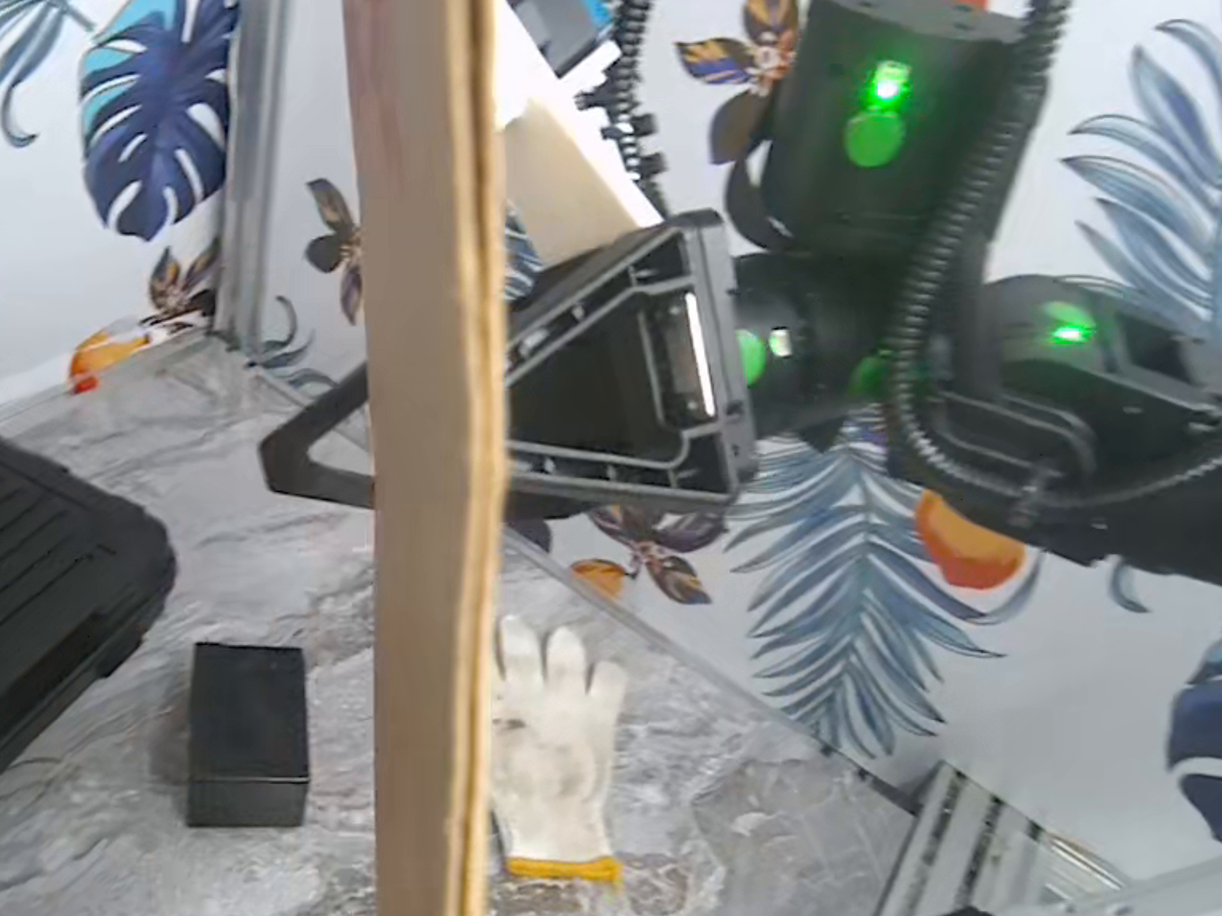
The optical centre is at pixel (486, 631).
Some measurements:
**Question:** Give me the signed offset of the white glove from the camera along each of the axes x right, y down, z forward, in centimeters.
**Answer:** 5.8, 7.1, 76.3

